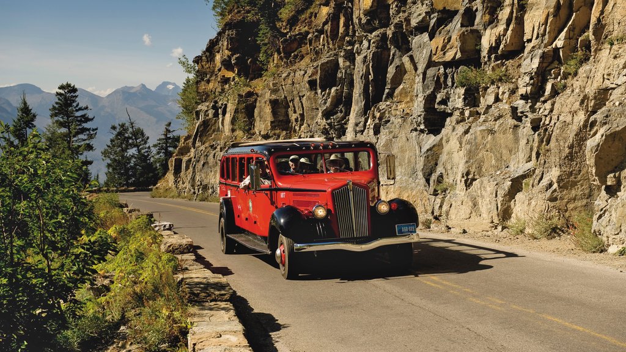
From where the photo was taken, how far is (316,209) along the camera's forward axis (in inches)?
409

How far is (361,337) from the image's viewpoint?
678 centimetres

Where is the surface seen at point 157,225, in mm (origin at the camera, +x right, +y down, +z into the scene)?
(-5281, 1691, 18812)

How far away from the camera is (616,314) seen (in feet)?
24.2

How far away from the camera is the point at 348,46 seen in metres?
33.9

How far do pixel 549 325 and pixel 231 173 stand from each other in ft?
32.6

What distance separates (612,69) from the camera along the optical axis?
13953mm

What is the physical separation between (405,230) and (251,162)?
170 inches

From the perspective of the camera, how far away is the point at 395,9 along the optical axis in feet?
97.2

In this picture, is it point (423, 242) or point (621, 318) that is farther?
point (423, 242)

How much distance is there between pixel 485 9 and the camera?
2048 centimetres

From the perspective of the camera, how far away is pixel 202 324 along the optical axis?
6582mm

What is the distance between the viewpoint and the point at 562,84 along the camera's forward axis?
52.5 feet

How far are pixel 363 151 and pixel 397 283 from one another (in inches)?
139

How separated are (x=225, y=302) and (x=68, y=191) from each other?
2912 millimetres

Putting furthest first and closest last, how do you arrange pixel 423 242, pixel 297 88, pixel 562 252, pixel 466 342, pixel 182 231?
pixel 297 88
pixel 182 231
pixel 423 242
pixel 562 252
pixel 466 342

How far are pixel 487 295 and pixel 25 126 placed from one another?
25.2 ft

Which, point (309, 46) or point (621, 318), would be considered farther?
point (309, 46)

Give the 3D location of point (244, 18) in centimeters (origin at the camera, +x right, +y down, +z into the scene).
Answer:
(-730, -1677, 5881)

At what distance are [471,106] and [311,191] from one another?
438 inches

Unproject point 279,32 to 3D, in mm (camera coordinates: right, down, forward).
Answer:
(-3105, -13419, 51656)

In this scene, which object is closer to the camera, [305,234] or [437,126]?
[305,234]

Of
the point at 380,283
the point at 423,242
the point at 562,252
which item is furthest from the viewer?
the point at 423,242
